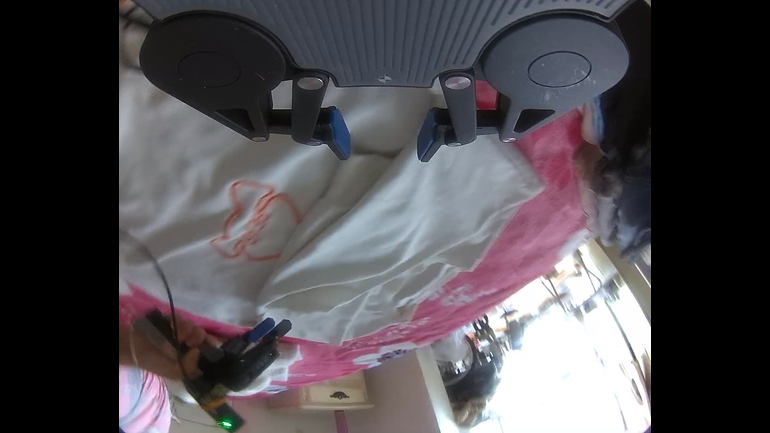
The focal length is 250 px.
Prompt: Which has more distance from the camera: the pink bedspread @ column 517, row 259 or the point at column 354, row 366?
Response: point at column 354, row 366

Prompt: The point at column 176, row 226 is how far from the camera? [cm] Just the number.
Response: 21.6

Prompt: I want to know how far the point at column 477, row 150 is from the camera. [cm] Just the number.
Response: 24.7

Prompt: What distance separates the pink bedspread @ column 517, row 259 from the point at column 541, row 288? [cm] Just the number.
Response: 203.2

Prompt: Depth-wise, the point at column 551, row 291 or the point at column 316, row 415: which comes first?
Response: point at column 316, row 415

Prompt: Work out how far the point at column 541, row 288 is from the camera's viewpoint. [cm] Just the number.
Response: 193.0

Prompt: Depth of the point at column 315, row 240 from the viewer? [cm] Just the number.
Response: 26.6

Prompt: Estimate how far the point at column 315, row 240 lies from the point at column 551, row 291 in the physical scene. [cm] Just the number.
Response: 224.6

